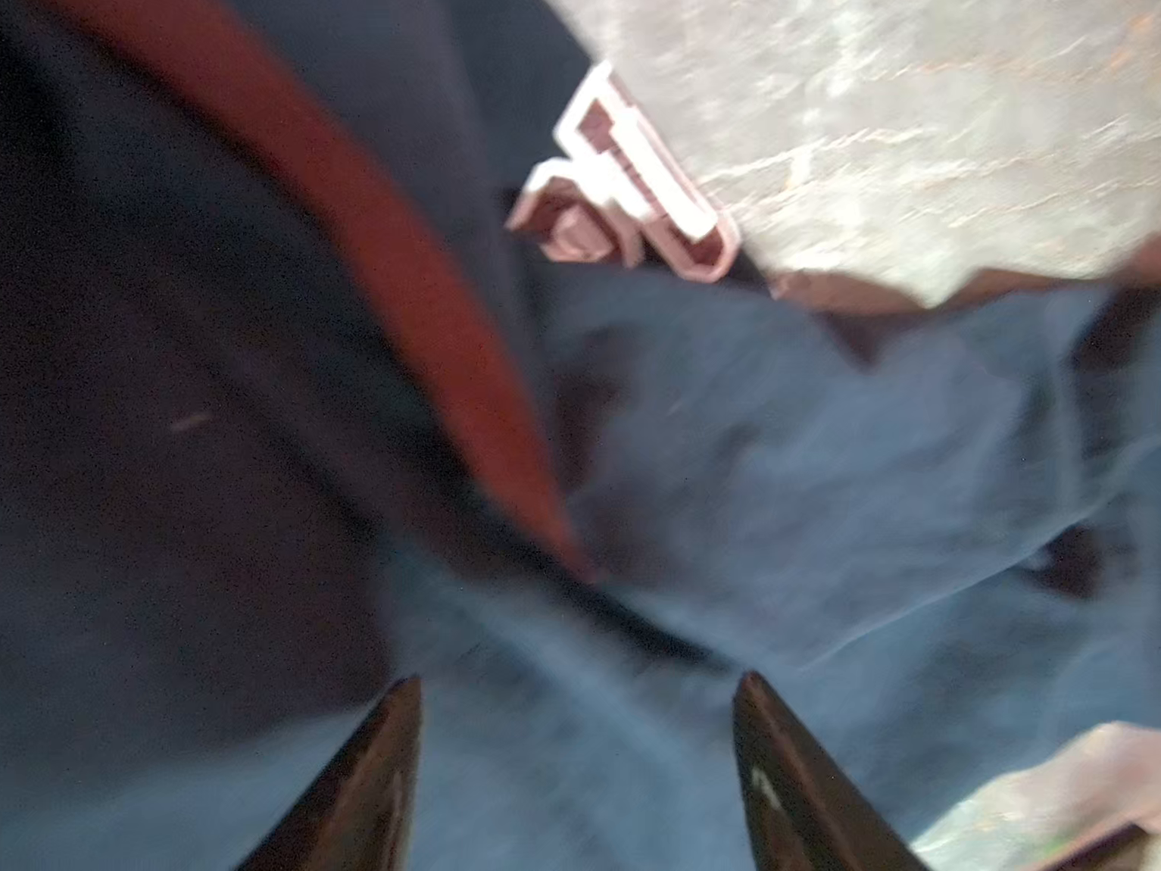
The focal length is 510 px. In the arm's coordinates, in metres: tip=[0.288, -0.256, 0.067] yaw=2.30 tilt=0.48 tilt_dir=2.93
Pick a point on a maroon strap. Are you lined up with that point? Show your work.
Maroon strap: at (137, 4)
Going straight down, the gripper lands at: (505, 563)
Gap right in the picture ≈ -0.064 m
Gap up in the picture ≈ 0.115 m
Picture right, in the arm's axes = (cos(yaw), sin(yaw)) = (cos(2.30), sin(2.30)) = (-0.666, 0.746)
Picture up, in the arm's axes = (-sin(yaw), cos(yaw)) = (-0.746, -0.666)
Move = gap right · picture right + gap up · picture up = -0.064 · (-0.666, 0.746) + 0.115 · (-0.746, -0.666) = (-0.043, -0.124) m
Goal = tip + move = (0.288, -0.256) + (-0.043, -0.124) = (0.245, -0.380) m
Distance to move = √((-0.043)² + (-0.124)²) = 0.131 m
Lined up (within 0.02 m)? 0.131 ≥ 0.02, so no
